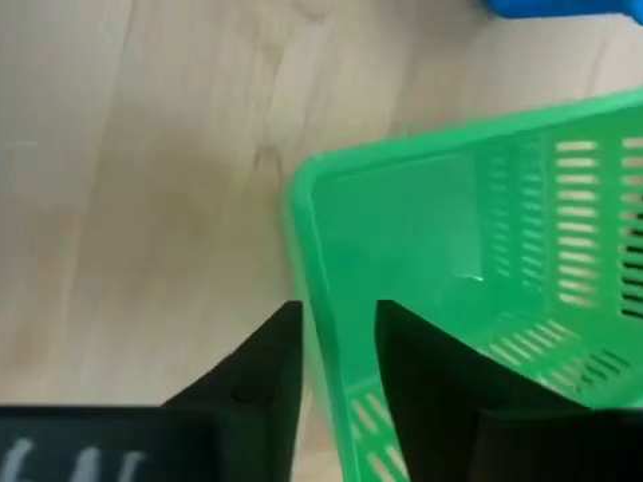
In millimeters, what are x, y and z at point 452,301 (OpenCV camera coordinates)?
(53, 25, 179)

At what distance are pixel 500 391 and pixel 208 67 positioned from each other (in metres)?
0.12

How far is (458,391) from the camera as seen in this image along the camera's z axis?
0.06 meters

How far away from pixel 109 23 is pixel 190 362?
107 mm

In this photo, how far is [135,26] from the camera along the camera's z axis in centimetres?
12.0

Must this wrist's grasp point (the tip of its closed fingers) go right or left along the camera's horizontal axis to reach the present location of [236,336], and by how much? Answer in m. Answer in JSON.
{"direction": "left", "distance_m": 0.034}

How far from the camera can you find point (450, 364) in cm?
7.1

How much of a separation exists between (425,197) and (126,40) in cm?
11.1

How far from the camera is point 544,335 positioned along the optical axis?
0.17 meters

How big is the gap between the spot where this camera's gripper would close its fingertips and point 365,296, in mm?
53

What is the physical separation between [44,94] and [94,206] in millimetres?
33

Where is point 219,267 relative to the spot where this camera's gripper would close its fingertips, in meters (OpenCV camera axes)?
(-0.039, -0.010, 0.033)

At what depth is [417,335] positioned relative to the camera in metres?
0.08

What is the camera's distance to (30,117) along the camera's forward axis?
11.3 cm

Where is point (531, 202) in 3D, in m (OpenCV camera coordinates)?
(0.075, -0.014, 0.160)

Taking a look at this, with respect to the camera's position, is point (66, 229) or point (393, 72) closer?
point (66, 229)

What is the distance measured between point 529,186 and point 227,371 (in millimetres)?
134

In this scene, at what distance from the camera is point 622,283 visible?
6.05 inches

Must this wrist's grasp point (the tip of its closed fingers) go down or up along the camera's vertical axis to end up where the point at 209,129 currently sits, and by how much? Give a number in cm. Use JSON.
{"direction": "up", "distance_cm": 5.4}

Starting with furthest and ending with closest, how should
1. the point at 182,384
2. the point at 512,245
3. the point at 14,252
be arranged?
the point at 512,245
the point at 182,384
the point at 14,252

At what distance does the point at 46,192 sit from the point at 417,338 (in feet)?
0.35

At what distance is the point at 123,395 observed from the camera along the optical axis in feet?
0.45

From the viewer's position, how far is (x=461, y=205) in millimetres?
170

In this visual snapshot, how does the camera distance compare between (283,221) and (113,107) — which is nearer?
(113,107)

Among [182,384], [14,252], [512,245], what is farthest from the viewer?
[512,245]

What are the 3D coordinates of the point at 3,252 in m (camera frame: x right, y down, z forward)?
(-0.090, 0.003, 0.116)

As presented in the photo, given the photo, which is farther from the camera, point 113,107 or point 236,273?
point 236,273
